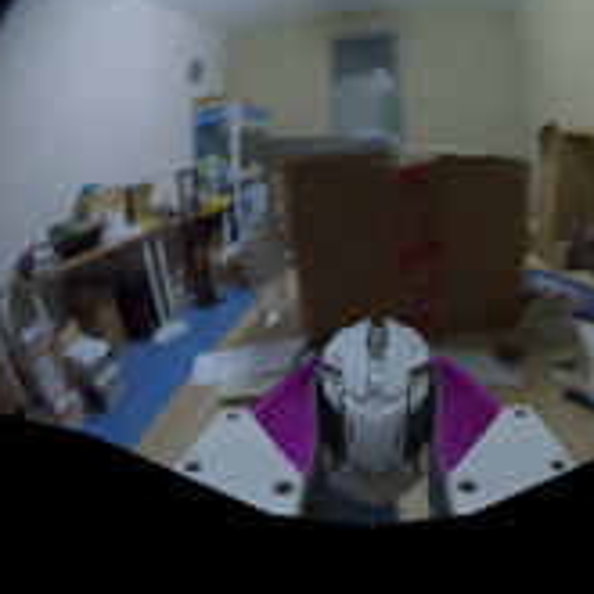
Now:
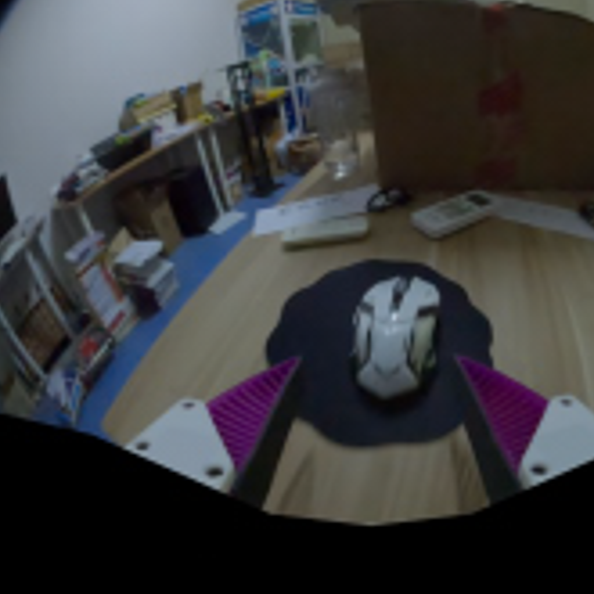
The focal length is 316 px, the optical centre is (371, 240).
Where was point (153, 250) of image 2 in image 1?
[99, 352]
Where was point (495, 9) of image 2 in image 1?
[413, 167]
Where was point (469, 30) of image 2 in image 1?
[389, 193]
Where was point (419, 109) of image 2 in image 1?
[340, 272]
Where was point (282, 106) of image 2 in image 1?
[226, 216]
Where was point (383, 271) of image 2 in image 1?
hidden
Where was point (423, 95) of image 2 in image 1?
[343, 259]
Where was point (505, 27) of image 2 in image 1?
[424, 185]
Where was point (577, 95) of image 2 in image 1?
[496, 241]
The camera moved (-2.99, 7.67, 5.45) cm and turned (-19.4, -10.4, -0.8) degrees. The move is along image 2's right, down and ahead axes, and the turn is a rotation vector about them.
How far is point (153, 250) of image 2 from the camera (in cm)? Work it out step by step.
Same point in image 1: (99, 352)
Lens distortion: too large to triangulate
Depth by eye ≈ 131.5 cm
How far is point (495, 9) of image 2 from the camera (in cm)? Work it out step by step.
Same point in image 1: (413, 167)
Lens distortion: too large to triangulate
Depth by eye ≈ 33.7 cm
